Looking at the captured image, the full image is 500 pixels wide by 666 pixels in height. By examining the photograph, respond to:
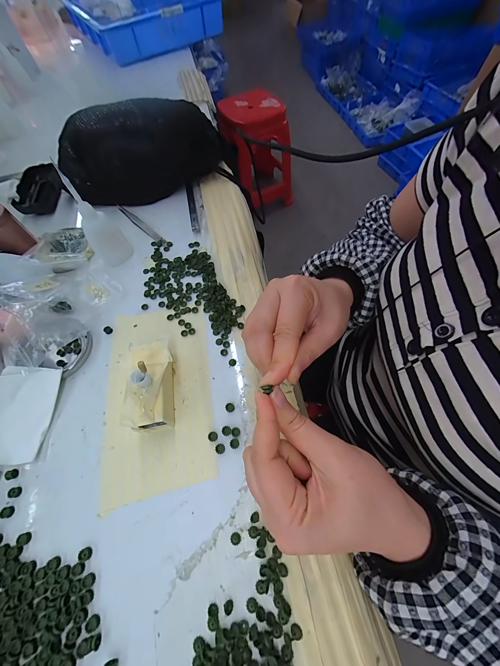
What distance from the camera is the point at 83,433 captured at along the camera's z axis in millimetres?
246

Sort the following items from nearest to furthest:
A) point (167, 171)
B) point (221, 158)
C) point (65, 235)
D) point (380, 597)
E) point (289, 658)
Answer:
1. point (380, 597)
2. point (289, 658)
3. point (65, 235)
4. point (167, 171)
5. point (221, 158)

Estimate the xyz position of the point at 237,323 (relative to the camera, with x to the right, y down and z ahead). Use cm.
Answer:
(-1.5, -1.1, 29.1)

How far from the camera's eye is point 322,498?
13.9cm

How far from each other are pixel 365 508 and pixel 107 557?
0.209 metres

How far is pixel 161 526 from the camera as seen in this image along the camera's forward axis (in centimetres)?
20.9

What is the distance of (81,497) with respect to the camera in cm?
22.1

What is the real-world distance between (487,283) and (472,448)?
106 millimetres

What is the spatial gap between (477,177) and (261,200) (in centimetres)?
142.7

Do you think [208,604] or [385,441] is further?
[385,441]

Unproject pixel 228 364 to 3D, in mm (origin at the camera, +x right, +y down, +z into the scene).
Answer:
(-24, 34, 271)

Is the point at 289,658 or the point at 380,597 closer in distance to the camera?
the point at 380,597

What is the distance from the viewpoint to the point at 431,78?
5.419 feet

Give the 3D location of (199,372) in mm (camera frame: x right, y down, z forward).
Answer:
(-55, 43, 269)

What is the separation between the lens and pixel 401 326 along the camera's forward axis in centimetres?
21.4

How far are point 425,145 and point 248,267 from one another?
1272 mm

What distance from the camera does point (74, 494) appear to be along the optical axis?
223 millimetres

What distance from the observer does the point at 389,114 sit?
1820mm

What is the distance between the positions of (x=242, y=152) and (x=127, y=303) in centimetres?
132.9

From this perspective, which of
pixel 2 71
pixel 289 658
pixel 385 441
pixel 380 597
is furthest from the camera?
pixel 2 71

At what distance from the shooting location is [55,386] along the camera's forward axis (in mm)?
261

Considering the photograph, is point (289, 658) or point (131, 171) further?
point (131, 171)

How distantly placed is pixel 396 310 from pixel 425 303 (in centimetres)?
2.9
